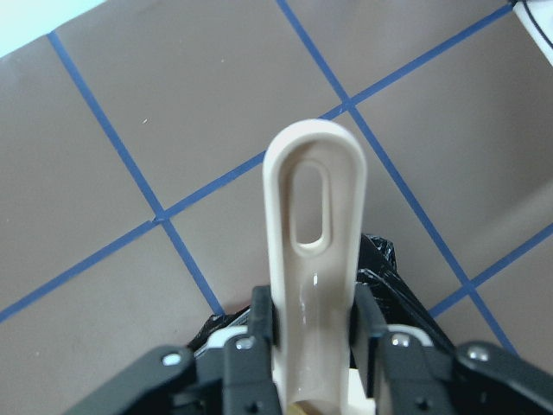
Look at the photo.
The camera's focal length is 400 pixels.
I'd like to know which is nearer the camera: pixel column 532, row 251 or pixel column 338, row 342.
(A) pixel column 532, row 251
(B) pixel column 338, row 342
(B)

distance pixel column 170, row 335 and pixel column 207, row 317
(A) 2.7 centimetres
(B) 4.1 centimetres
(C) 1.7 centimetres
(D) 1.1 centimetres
(B)

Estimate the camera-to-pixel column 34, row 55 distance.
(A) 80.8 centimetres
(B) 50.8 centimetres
(B)

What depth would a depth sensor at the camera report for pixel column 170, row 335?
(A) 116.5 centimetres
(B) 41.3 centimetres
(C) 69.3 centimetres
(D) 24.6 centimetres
(B)

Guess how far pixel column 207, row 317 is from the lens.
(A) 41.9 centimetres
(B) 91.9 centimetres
(A)

